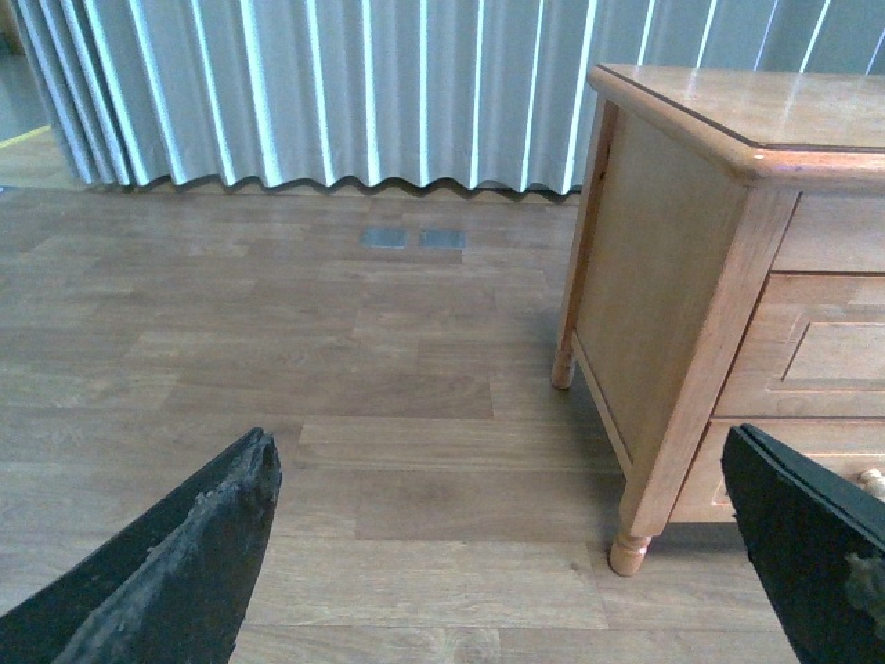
<question>whats the distance to the wooden nightstand from the gripper fingers
Use mm. No need to be exact. Answer in JSON.</question>
<answer>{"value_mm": 415}</answer>
